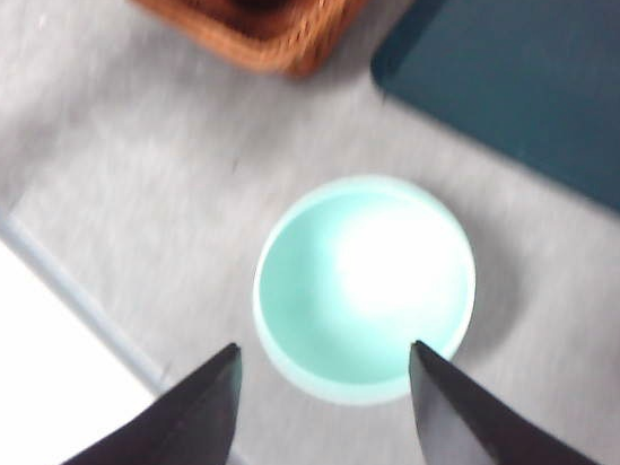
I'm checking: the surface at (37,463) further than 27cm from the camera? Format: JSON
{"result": true}

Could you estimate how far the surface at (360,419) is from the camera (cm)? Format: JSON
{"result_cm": 30.6}

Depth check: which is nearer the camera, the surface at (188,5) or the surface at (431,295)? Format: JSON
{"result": "surface at (431,295)"}

